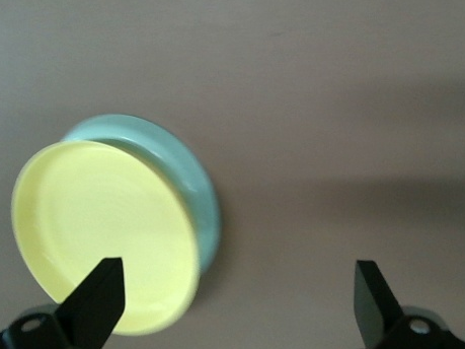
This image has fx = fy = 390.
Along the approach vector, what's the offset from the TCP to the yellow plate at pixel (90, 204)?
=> About 17.6 centimetres.
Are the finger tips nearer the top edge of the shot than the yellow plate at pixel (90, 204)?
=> No.
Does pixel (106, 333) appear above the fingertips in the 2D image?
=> No.
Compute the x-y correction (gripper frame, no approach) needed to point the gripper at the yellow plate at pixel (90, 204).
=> Left 14.4 centimetres; down 2.8 centimetres.
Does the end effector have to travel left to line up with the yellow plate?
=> Yes.
